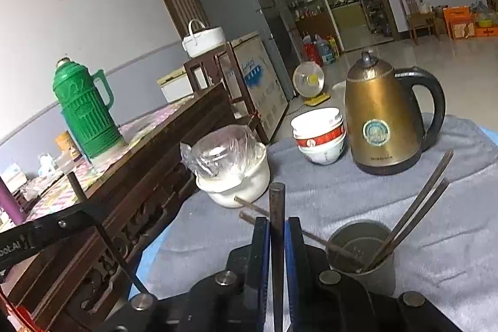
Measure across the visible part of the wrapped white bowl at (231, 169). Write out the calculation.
True span ~ 17.7 cm
Opposite edges: (196, 182), (267, 153)
Span in the image = sqrt((267 - 196)**2 + (182 - 153)**2) = 77 px
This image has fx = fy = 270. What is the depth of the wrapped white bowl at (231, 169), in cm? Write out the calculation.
Distance = focal length * true span / span in the image = 270 * 17.7 / 77 = 62.1 cm
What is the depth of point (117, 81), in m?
1.684
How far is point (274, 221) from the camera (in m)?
0.122
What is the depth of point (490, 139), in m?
0.453
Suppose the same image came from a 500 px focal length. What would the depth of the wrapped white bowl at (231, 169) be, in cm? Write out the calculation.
Distance = focal length * true span / span in the image = 500 * 17.7 / 77 = 114.9 cm
